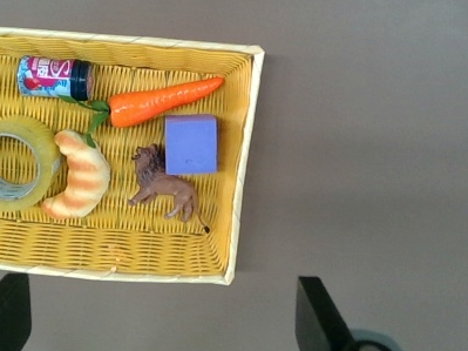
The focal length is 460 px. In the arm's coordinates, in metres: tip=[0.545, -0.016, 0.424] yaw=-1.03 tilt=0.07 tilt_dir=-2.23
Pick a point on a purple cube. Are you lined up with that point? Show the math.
Purple cube: pixel (190, 134)
Where the gripper would land: (176, 109)
Error right in the picture ≈ 0.016 m
Error up in the picture ≈ -0.022 m
Picture right, in the arm's axes = (cos(yaw), sin(yaw)) = (cos(-1.03), sin(-1.03)) = (0.515, -0.857)
Picture up, in the arm's axes = (-sin(yaw), cos(yaw)) = (0.857, 0.515)
Move = error right × picture right + error up × picture up = 0.016 × (0.515, -0.857) + (-0.022) × (0.857, 0.515) = (-0.011, -0.025) m
New position = tip + move = (0.545, -0.016) + (-0.011, -0.025) = (0.534, -0.041) m
Length of the move = √((-0.011)² + (-0.025)²) = 0.027 m
Lined up (within 0.02 m)? 0.027 ≥ 0.02, so no
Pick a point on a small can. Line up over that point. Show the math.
Small can: pixel (42, 75)
Where the gripper would land: (176, 109)
Error right in the picture ≈ -0.151 m
Error up in the picture ≈ 0.048 m
Picture right, in the arm's axes = (cos(yaw), sin(yaw)) = (cos(-1.03), sin(-1.03)) = (0.515, -0.857)
Picture up, in the arm's axes = (-sin(yaw), cos(yaw)) = (0.857, 0.515)
Move = error right × picture right + error up × picture up = -0.151 × (0.515, -0.857) + 0.048 × (0.857, 0.515) = (-0.037, 0.154) m
New position = tip + move = (0.545, -0.016) + (-0.037, 0.154) = (0.508, 0.138) m
Length of the move = √((-0.037)² + 0.154²) = 0.158 m
Lined up to begin with (within 0.02 m)? 0.158 ≥ 0.02, so no
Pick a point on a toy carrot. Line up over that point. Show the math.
Toy carrot: pixel (128, 108)
Where the gripper would land: (176, 109)
Error right in the picture ≈ -0.057 m
Error up in the picture ≈ 0.006 m
Picture right, in the arm's axes = (cos(yaw), sin(yaw)) = (cos(-1.03), sin(-1.03)) = (0.515, -0.857)
Picture up, in the arm's axes = (-sin(yaw), cos(yaw)) = (0.857, 0.515)
Move = error right × picture right + error up × picture up = -0.057 × (0.515, -0.857) + 0.006 × (0.857, 0.515) = (-0.024, 0.052) m
New position = tip + move = (0.545, -0.016) + (-0.024, 0.052) = (0.521, 0.036) m
Length of the move = √((-0.024)² + 0.052²) = 0.057 m
Lined up to begin with (within 0.02 m)? 0.057 ≥ 0.02, so no
